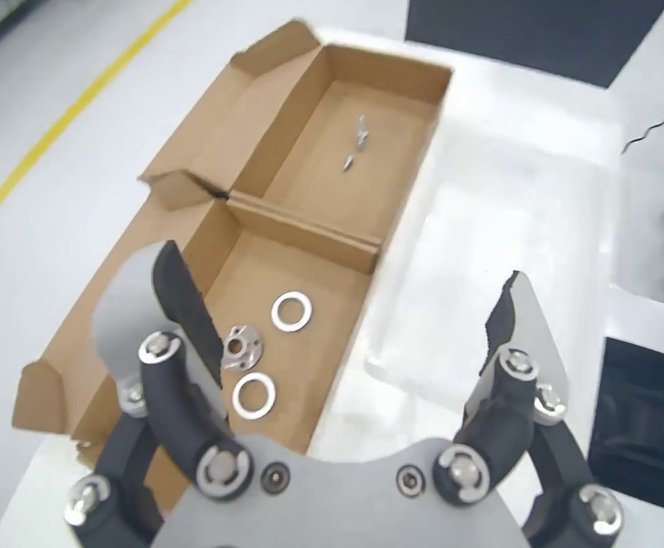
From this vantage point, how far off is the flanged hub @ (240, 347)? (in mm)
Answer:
406 mm.
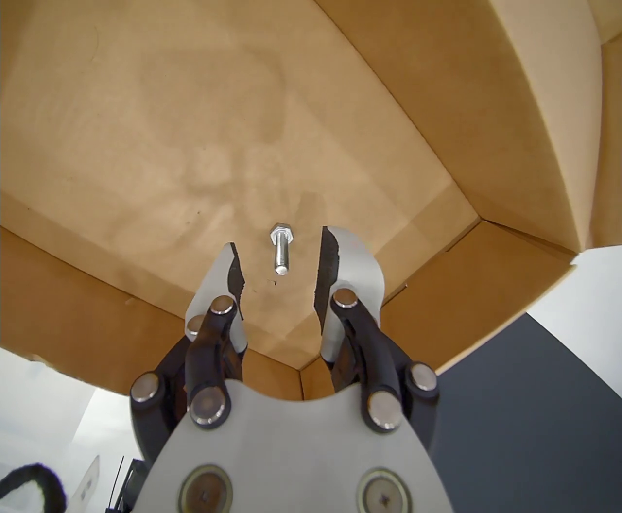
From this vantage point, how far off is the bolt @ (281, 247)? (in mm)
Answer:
139 mm.
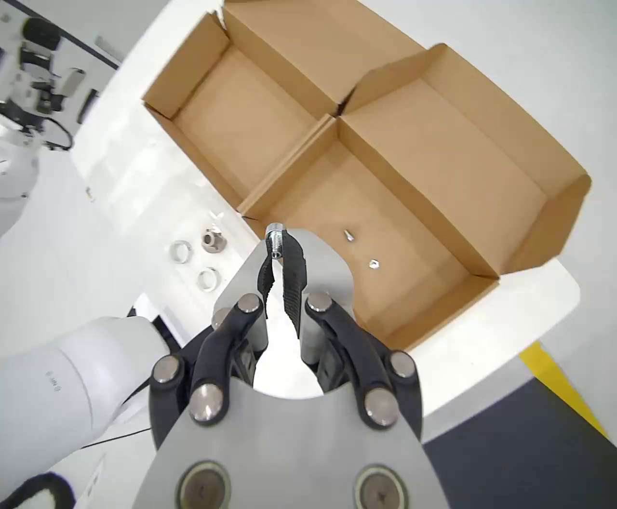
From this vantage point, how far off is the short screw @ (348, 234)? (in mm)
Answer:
387 mm.
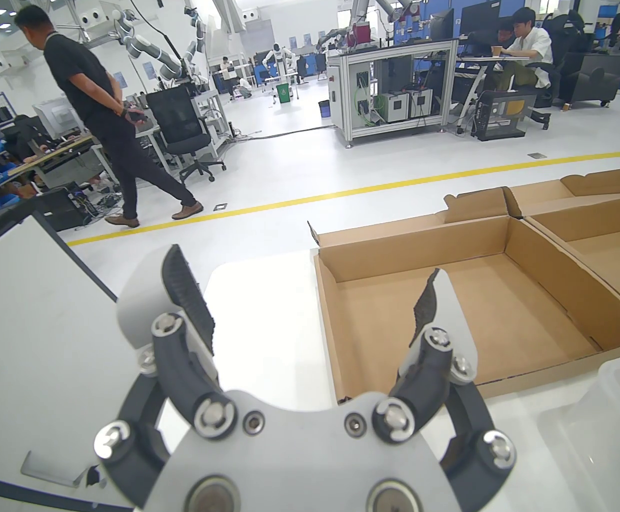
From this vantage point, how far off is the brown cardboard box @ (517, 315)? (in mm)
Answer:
309 mm.
